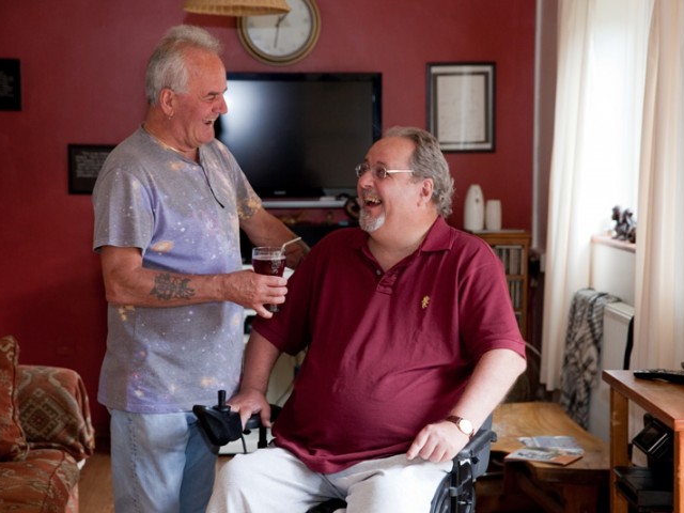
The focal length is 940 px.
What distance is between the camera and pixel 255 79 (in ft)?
15.9

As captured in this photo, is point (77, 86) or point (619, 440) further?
point (77, 86)

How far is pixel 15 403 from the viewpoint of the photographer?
9.83 feet

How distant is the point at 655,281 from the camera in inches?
119

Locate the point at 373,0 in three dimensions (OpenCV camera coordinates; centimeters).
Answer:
(17, -135, 494)

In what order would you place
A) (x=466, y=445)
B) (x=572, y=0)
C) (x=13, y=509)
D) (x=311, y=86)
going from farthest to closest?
1. (x=311, y=86)
2. (x=572, y=0)
3. (x=13, y=509)
4. (x=466, y=445)

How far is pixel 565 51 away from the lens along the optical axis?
4199 millimetres

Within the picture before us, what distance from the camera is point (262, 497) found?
2.15m

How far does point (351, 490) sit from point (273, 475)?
20 centimetres

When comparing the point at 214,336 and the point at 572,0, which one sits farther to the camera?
the point at 572,0

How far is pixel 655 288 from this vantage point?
3.01m

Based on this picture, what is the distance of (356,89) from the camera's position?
16.0 ft

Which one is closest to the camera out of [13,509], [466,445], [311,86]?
[466,445]

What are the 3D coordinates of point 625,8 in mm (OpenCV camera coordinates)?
(1205, -1056, 3977)

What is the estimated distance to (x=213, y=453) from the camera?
233 cm

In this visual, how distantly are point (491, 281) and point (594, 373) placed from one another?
1.66 m

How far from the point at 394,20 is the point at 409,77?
0.31 meters

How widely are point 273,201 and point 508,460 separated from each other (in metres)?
2.07

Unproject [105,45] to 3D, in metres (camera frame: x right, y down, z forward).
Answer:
(-1.23, -1.10, 4.90)

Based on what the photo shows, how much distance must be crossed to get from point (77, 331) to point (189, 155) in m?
3.02

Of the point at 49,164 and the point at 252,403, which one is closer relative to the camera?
the point at 252,403

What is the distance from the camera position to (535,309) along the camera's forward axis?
16.5 feet

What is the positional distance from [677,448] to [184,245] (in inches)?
50.5
